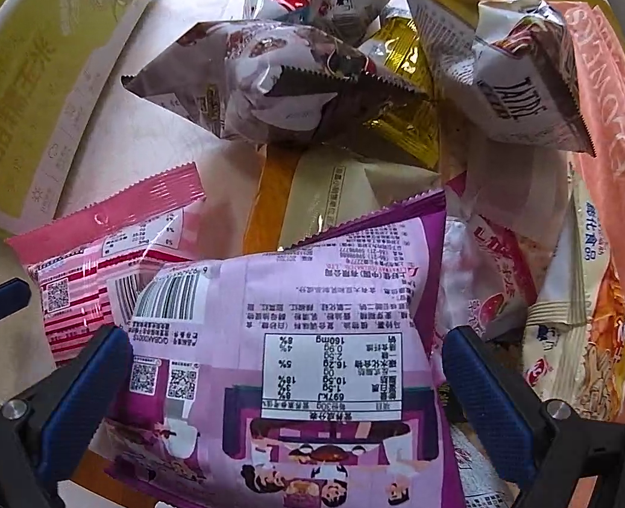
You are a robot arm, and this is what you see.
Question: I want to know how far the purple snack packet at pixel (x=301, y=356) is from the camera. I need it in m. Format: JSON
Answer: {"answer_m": 0.095}

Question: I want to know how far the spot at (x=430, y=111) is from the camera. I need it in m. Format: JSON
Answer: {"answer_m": 0.194}

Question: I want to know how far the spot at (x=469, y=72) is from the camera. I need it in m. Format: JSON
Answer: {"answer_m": 0.148}

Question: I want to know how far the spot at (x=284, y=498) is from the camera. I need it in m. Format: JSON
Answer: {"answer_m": 0.083}

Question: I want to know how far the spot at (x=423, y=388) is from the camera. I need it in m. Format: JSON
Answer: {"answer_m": 0.091}

